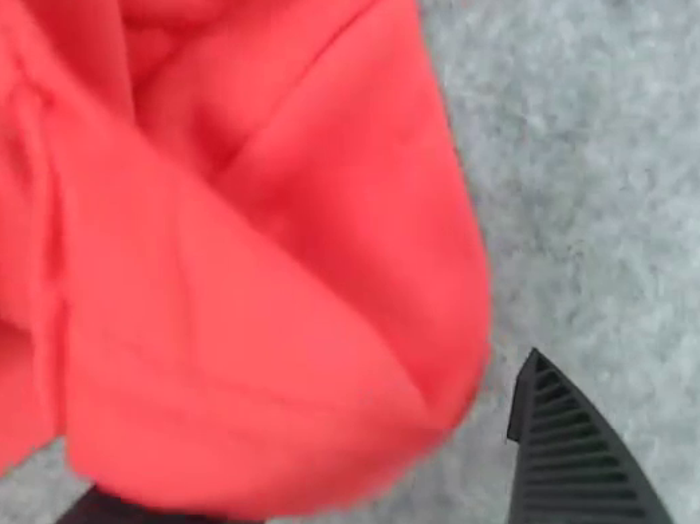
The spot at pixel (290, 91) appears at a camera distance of 12.6 cm.
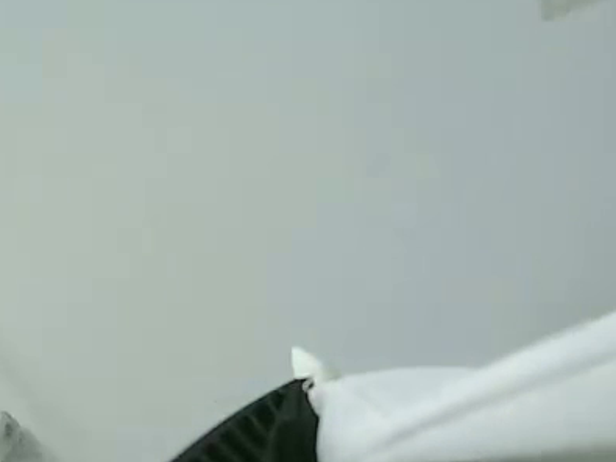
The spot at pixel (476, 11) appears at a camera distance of 52.0 cm.
